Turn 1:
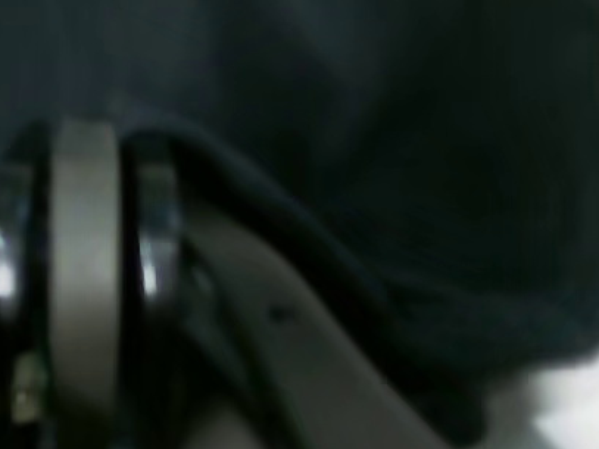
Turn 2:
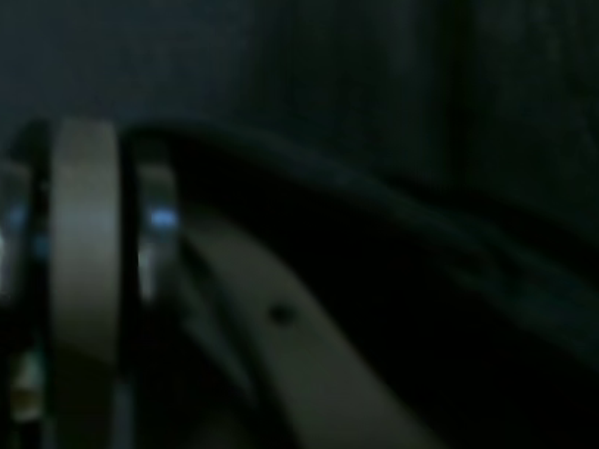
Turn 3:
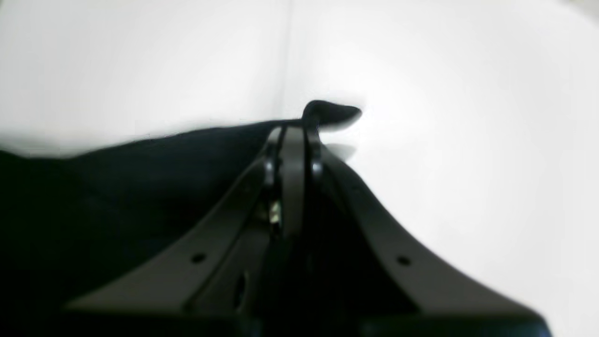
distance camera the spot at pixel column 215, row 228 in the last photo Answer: ~2.7 in.
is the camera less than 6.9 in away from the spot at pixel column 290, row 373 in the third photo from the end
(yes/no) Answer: Yes.
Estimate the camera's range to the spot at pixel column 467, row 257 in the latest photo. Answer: ~8.0 in.
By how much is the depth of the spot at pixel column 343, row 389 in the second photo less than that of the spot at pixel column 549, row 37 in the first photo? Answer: 4.7 in.
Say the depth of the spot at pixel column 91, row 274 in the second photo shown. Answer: ~3.7 in.
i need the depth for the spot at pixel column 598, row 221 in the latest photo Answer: ~8.0 in.
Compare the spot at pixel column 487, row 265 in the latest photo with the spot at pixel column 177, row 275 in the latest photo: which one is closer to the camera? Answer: The spot at pixel column 177, row 275 in the latest photo.
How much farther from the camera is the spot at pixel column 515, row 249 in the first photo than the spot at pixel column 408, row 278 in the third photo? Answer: 5.2 in.
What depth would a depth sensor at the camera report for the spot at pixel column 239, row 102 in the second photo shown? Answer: ~8.1 in.
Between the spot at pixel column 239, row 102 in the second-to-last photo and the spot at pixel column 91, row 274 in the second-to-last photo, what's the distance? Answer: ~4.6 in.
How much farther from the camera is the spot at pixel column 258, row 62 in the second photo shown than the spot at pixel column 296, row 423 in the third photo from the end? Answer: 5.2 in.
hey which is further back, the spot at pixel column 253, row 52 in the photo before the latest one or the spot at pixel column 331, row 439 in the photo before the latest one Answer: The spot at pixel column 253, row 52 in the photo before the latest one.
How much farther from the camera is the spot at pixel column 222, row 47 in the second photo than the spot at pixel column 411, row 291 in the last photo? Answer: 6.2 in.
